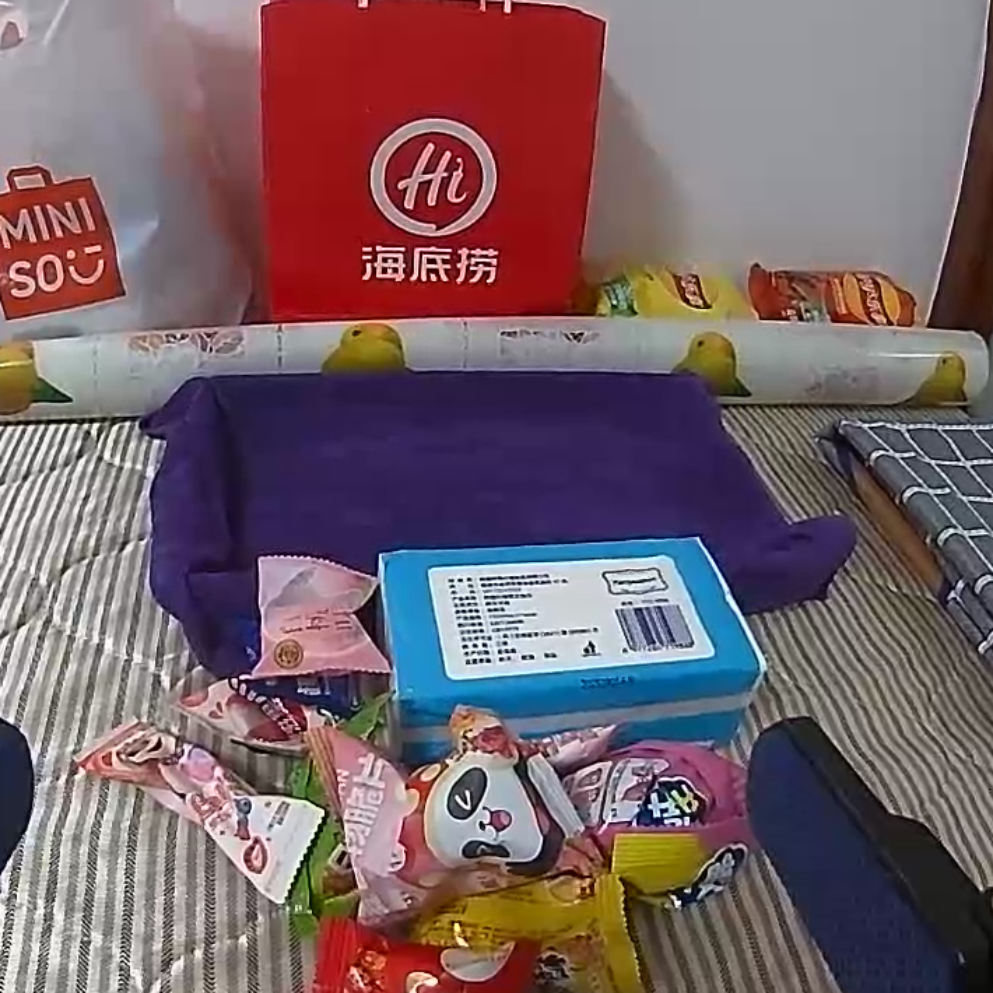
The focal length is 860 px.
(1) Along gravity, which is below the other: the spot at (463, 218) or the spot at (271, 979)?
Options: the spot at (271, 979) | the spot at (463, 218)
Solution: the spot at (271, 979)
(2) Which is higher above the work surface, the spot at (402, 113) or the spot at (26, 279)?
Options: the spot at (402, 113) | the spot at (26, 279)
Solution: the spot at (402, 113)
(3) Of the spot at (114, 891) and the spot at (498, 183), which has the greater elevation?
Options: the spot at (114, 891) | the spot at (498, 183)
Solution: the spot at (498, 183)
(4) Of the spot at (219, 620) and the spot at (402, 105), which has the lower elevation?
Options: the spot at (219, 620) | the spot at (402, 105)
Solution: the spot at (219, 620)
